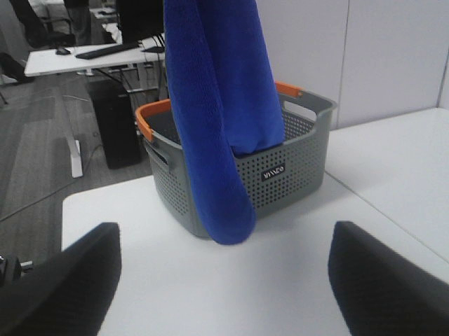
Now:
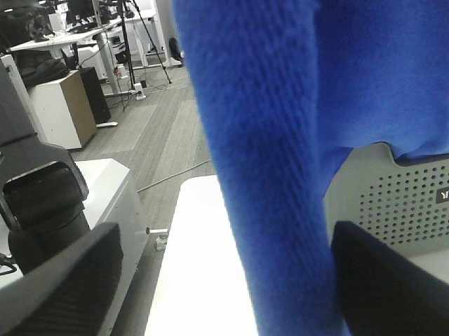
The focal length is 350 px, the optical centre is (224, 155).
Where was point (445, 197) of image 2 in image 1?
[266, 177]
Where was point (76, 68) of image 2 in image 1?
out of view
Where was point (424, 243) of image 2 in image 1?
[258, 210]
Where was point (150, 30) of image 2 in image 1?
out of view
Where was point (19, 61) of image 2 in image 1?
out of view
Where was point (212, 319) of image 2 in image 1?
[118, 295]
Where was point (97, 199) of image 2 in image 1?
out of view
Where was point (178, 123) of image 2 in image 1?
[24, 149]
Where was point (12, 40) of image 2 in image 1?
out of view
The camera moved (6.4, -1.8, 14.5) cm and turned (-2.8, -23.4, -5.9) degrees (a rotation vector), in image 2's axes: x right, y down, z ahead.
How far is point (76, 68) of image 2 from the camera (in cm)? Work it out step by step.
Match in image 1: out of view, so can't triangulate
Depth by eye ≈ 252.0 cm
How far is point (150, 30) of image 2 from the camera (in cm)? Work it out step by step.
Match in image 1: out of view, so can't triangulate
Depth by eye ≈ 387.8 cm
